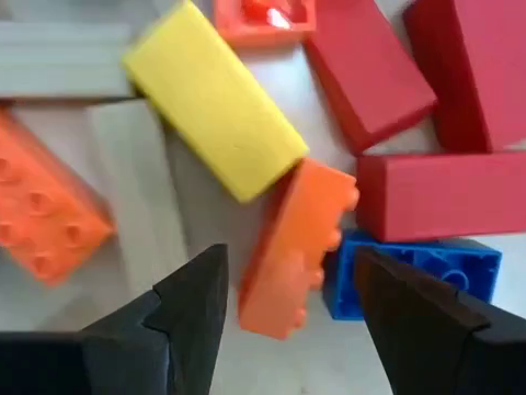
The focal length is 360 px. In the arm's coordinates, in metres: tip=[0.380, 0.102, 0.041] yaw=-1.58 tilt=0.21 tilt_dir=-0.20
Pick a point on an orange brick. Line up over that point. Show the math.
Orange brick: pixel (293, 263)
Spot straight below the gripper: (292, 248)
Error right in the picture ~ 0.001 m
Error up in the picture ~ -0.006 m
Picture right, in the arm's axes = (cos(yaw), sin(yaw)) = (cos(-1.58), sin(-1.58)) = (-0.009, -1.000)
Picture up, in the arm's axes = (-sin(yaw), cos(yaw)) = (1.000, -0.009)
Move = error right * picture right + error up * picture up = 0.001 * (-0.009, -1.000) + (-0.006) * (1.000, -0.009) = (-0.006, -0.001) m
Target = tip + move = (0.380, 0.102) + (-0.006, -0.001) = (0.374, 0.101) m
Length of the move = sqrt((-0.006)**2 + (-0.001)**2) = 0.006 m
Lined up to begin with (within 0.02 m)? 0.006 < 0.02, so yes
